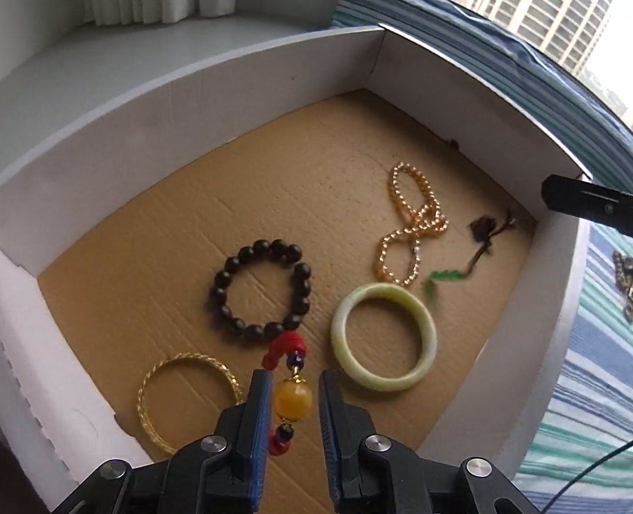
Which is nearer to us in this shot, the spot at (471, 54) or the spot at (213, 490)?
Answer:
The spot at (213, 490).
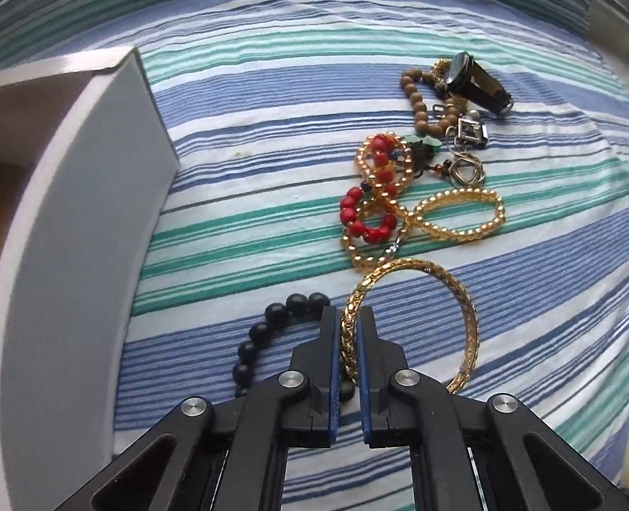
Which is nearer to us in this shot, the spot at (145, 465) or the spot at (417, 110)?
Answer:
The spot at (145, 465).
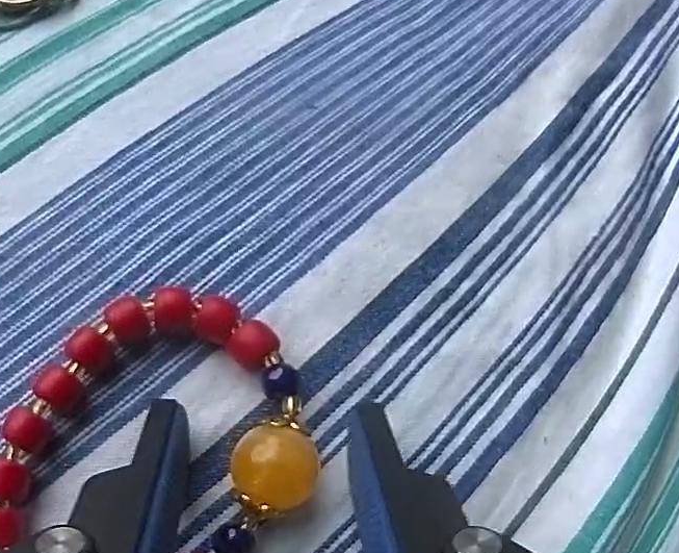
Which is nearer to us in this shot, the spot at (373, 220) or the spot at (338, 31)?
Answer:
The spot at (373, 220).
